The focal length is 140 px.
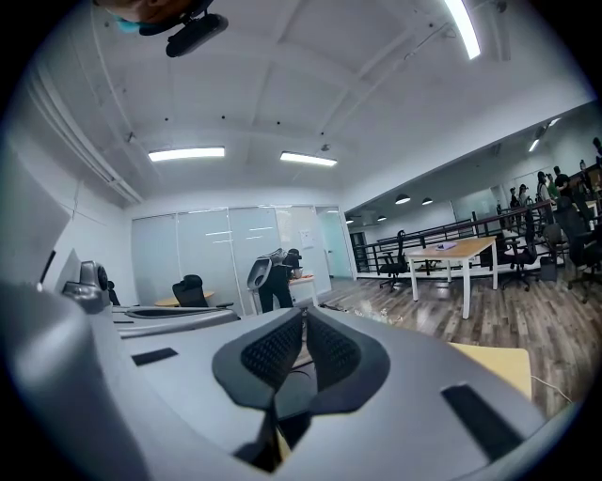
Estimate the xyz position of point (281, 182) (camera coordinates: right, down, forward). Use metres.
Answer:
(-0.549, -1.440, 3.437)

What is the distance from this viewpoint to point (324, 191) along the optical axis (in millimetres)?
3961

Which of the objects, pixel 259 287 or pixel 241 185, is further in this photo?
pixel 241 185

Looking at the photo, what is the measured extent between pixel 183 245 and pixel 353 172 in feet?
14.30

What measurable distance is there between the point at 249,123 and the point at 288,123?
739 mm

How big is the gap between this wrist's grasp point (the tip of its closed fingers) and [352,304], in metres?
2.54

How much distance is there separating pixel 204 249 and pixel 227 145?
211.9cm

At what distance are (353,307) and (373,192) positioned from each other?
8.756 ft

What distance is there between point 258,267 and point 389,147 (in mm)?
3525

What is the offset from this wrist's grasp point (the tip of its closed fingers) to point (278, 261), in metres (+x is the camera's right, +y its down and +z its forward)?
(-0.301, 0.225, 1.656)

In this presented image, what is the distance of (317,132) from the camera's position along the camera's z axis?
2.68 m

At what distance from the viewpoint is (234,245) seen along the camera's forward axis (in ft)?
8.81

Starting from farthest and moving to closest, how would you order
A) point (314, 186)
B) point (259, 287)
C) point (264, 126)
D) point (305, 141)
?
point (314, 186) → point (305, 141) → point (264, 126) → point (259, 287)

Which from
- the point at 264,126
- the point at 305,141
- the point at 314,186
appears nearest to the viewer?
the point at 264,126

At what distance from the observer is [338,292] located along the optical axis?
3110 mm

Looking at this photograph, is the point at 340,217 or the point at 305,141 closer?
the point at 305,141

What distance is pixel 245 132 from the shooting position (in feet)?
6.92

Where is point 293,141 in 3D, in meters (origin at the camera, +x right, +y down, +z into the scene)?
(-0.198, -2.054, 2.631)

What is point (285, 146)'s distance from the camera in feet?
9.16

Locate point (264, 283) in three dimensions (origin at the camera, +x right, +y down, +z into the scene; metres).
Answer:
(-0.465, 0.527, 1.643)

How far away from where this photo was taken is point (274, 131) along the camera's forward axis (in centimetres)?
234.4

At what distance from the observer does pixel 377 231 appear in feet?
16.21

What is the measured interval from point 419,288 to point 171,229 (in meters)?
4.70

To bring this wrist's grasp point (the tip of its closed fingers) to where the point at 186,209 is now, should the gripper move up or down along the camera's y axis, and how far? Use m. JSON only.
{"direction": "up", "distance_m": 0.677}

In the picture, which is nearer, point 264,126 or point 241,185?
point 264,126

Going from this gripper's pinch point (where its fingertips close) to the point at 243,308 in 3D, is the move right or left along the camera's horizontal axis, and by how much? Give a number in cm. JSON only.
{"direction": "left", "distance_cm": 116.6}

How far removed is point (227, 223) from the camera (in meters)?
2.71
